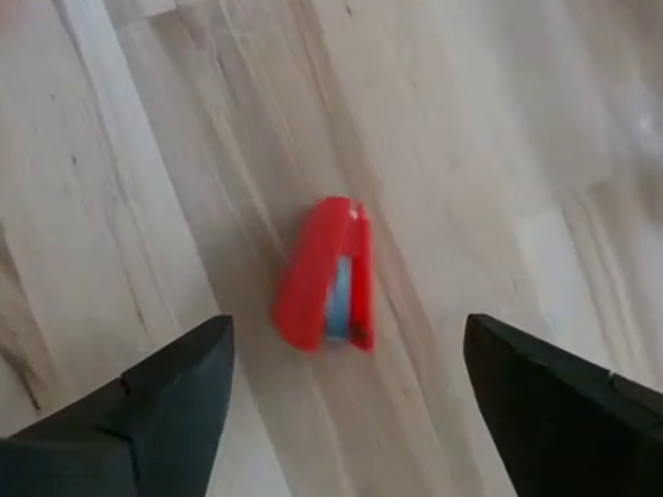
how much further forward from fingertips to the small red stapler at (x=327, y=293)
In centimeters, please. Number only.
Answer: 1.0
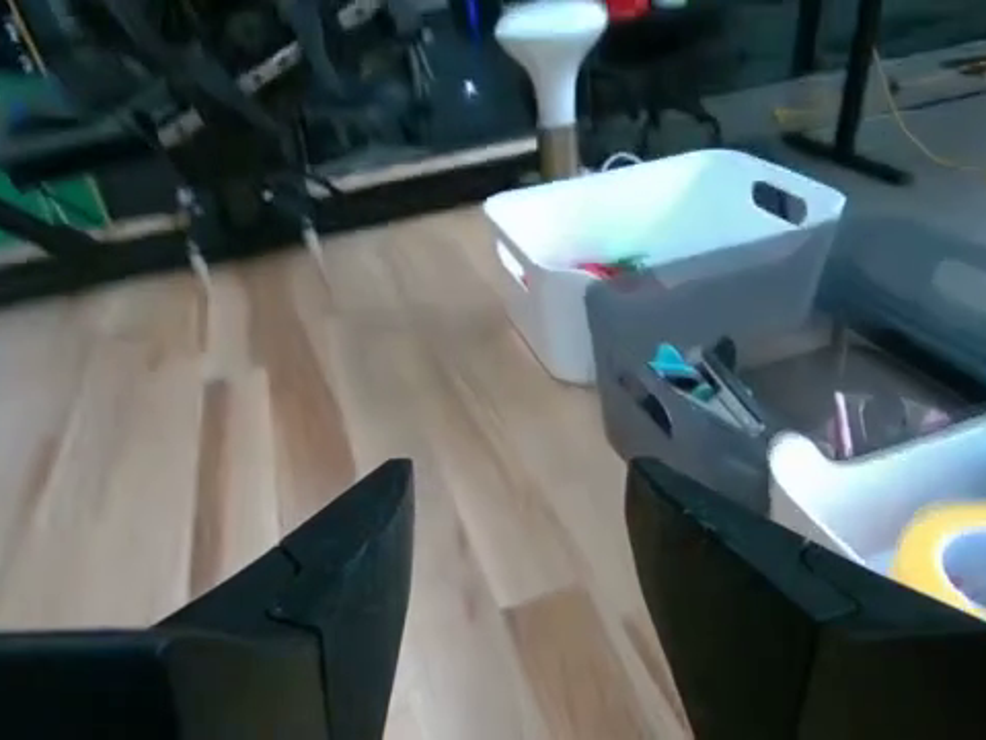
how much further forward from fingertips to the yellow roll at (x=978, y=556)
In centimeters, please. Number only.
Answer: 8.4
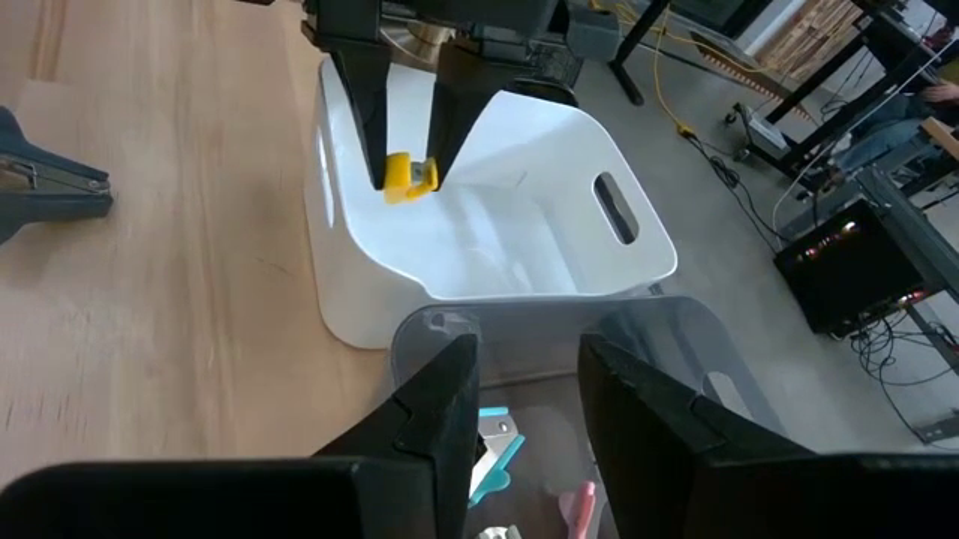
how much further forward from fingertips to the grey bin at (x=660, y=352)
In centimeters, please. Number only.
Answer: 16.2
